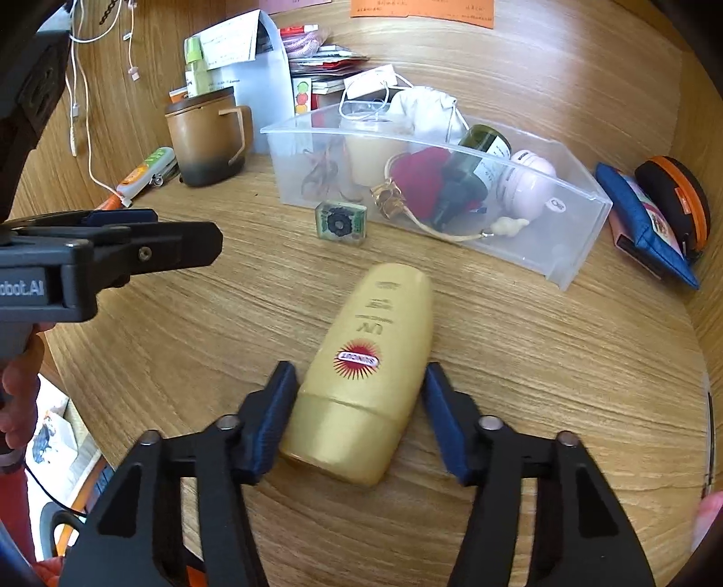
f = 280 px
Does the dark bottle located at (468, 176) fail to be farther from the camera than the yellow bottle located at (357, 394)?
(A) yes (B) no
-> B
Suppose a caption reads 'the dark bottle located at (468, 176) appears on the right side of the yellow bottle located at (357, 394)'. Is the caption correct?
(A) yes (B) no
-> A
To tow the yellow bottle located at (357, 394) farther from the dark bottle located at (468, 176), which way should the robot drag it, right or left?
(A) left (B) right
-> A
